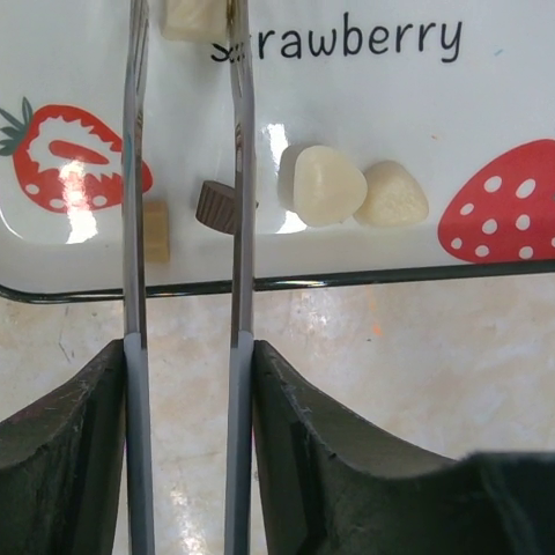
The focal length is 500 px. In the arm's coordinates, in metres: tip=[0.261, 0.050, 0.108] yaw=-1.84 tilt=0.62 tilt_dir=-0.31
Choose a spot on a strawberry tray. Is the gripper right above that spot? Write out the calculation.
Strawberry tray: at (523, 98)
Spot straight below the gripper: (189, 284)
Error right in the picture: about 0.148 m
Error up in the picture: about 0.082 m
Picture right, in the arm's axes = (cos(yaw), sin(yaw)) = (cos(-1.84), sin(-1.84)) = (-0.266, -0.964)
Picture up, in the arm's axes = (-sin(yaw), cos(yaw)) = (0.964, -0.266)
Move = error right * picture right + error up * picture up = 0.148 * (-0.266, -0.964) + 0.082 * (0.964, -0.266) = (0.040, -0.164) m
New position = tip + move = (0.261, 0.050) + (0.040, -0.164) = (0.301, -0.114) m
Distance to move = sqrt(0.040^2 + (-0.164)^2) = 0.169 m
Lined up (within 0.02 m)? 0.169 >= 0.02, so no
